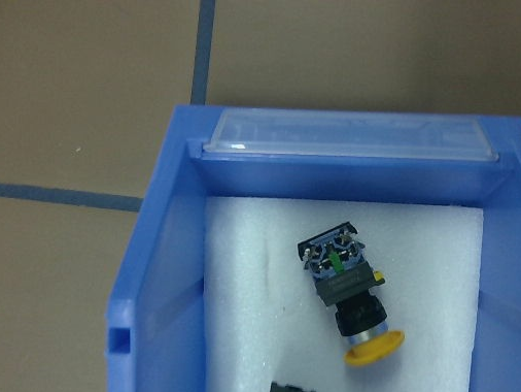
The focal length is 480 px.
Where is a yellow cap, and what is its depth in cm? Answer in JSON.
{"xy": [378, 348], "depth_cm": 27.1}
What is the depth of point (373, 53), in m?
0.309
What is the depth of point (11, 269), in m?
0.319
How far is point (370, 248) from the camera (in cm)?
29.7
